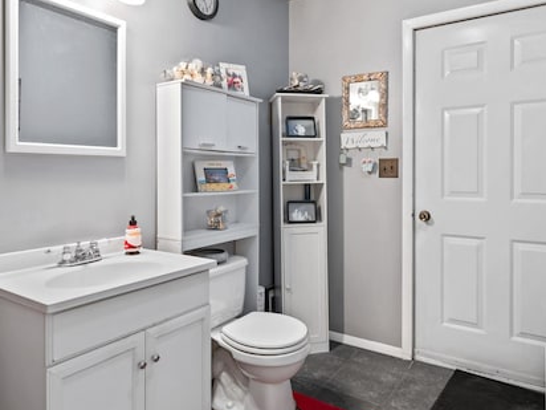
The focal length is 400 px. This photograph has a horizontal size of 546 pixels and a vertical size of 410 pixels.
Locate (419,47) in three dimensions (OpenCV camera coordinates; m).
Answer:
(0.94, -1.01, 2.45)

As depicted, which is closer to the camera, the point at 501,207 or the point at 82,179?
the point at 82,179

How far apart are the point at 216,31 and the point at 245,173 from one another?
2.88 feet

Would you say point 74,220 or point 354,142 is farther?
point 354,142

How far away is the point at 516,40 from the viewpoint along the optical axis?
2.17 m

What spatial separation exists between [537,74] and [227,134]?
1750mm

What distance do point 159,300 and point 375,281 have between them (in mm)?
1706

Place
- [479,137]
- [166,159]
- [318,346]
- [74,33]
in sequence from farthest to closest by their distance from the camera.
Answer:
[318,346] > [479,137] > [166,159] > [74,33]

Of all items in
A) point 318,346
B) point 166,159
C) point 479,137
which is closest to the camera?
point 166,159

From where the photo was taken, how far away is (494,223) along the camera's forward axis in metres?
2.32

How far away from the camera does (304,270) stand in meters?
2.74

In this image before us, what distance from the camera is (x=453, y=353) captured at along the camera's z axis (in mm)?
2525

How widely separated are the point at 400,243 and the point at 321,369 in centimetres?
94

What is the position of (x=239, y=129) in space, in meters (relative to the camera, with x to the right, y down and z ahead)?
(-0.20, -0.45, 2.29)

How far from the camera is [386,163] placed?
2.64 metres

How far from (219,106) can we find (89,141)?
70 centimetres

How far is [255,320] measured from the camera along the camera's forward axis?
212cm

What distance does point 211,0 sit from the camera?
88.7 inches

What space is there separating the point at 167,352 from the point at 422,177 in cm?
183

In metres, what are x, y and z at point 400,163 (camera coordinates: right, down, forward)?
(0.84, -0.27, 2.58)

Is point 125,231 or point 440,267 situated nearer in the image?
point 125,231

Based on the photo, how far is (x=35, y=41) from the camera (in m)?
1.48

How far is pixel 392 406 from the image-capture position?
83.8 inches
